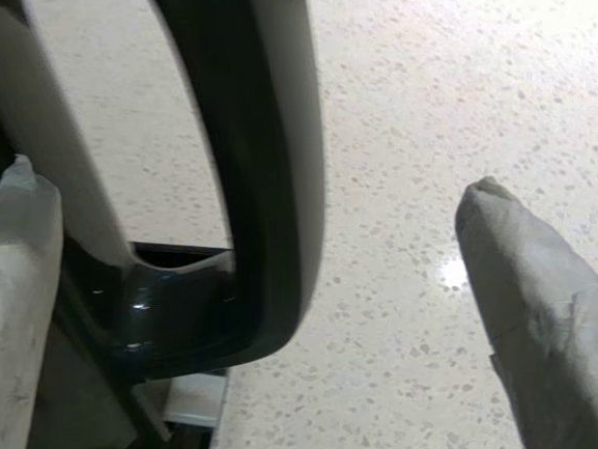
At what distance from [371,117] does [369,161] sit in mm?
33

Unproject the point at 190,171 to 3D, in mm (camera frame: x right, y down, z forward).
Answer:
(-60, -29, 360)

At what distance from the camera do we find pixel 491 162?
347 millimetres

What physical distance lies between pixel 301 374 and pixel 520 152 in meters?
0.162

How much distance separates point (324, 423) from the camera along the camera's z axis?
0.262 meters

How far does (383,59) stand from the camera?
1.323 feet

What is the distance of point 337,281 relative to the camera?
0.305 meters

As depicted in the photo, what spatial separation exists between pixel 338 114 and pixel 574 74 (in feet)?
0.416

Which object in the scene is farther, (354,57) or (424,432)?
(354,57)

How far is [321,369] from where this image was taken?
27.7 cm

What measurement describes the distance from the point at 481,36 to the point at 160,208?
0.213 metres

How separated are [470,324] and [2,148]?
0.730 ft

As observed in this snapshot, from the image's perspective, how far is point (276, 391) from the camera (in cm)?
27.2

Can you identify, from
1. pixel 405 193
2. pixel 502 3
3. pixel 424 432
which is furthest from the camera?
pixel 502 3

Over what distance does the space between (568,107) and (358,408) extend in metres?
0.202

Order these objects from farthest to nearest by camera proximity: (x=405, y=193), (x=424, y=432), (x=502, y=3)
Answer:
(x=502, y=3), (x=405, y=193), (x=424, y=432)

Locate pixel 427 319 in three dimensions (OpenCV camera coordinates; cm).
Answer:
(5.3, 4.0, 29.1)

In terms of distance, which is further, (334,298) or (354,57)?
(354,57)

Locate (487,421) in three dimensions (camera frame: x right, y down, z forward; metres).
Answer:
(0.070, 0.074, 0.259)

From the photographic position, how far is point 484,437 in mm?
255

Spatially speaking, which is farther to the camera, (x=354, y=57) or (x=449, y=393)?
(x=354, y=57)

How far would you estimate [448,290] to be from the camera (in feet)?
0.986

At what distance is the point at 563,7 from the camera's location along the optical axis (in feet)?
1.378
